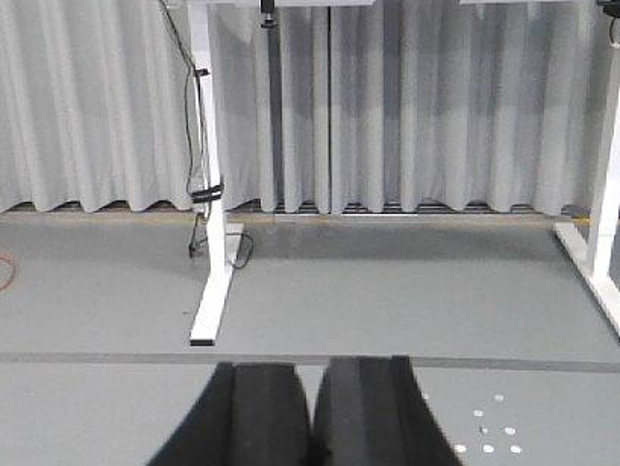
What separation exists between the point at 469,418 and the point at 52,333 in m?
1.029

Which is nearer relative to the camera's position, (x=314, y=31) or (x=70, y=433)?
(x=70, y=433)

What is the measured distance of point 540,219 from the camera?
8.018 feet

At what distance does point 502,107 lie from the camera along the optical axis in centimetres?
231.9

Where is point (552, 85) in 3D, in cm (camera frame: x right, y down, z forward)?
(74.2, -45.1, 229.5)

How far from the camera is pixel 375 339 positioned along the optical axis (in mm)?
1835

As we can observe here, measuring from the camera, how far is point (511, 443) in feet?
4.874

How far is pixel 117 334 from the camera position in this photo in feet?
6.112

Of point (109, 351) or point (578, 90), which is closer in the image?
point (109, 351)

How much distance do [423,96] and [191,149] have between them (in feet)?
2.518

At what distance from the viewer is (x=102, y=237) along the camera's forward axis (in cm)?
237.5

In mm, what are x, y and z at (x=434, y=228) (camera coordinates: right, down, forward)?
(399, -14, 2406)

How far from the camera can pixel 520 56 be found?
2251 mm

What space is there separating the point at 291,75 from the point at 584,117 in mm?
932

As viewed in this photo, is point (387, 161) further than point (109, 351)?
Yes

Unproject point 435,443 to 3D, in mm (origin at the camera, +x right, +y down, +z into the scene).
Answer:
(16, 27, 98)

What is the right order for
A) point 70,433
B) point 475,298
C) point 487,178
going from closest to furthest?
point 70,433 → point 475,298 → point 487,178

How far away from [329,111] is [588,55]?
0.802 m

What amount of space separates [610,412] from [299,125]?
1.254 meters

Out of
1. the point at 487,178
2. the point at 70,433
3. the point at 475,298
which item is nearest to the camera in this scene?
the point at 70,433

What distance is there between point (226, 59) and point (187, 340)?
0.941m

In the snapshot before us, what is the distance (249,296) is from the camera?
204.1cm

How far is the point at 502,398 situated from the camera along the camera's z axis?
5.299 feet
